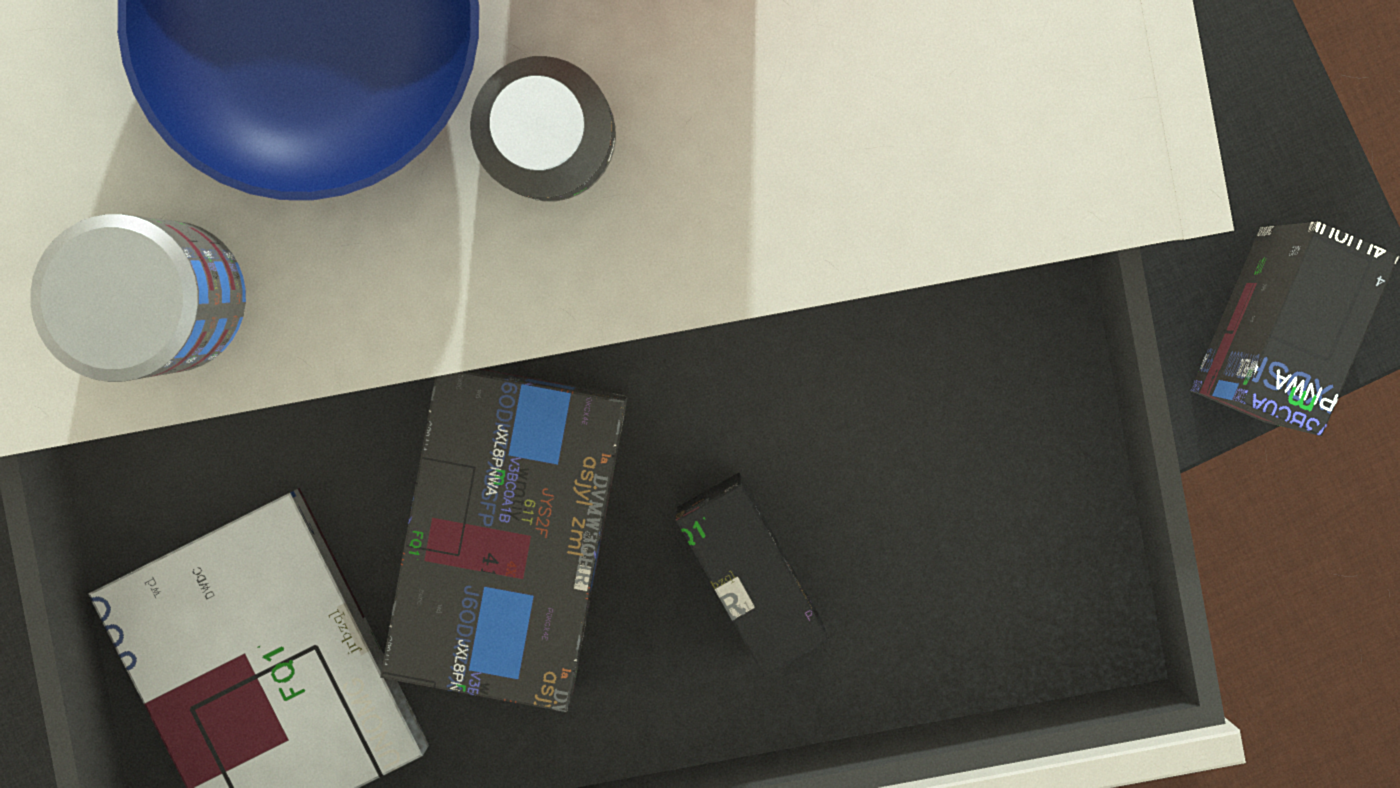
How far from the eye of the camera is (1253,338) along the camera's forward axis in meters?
1.766

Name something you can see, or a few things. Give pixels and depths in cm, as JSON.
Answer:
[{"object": "can", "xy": [136, 297], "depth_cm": 118.8}]

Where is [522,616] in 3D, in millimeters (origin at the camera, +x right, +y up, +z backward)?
(-66, -82, -1395)

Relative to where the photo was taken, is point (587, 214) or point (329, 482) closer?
point (587, 214)

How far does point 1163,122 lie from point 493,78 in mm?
242

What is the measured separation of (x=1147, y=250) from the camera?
74.83 inches

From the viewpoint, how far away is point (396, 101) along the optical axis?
1.311 metres

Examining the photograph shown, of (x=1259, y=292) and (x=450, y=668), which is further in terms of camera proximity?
(x=1259, y=292)

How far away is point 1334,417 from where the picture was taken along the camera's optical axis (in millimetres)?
2598

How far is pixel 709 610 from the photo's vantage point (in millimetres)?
1463

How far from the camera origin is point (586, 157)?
1.240m

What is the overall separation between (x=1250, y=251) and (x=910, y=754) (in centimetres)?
58.9

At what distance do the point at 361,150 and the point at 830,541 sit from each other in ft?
0.882

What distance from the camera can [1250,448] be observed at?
2.599 m

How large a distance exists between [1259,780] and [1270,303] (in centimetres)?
90.9

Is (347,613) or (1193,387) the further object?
(1193,387)

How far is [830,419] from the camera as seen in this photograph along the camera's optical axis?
1460 mm

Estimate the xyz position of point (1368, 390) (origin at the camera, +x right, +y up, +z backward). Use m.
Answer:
(0.461, 0.002, -2.597)
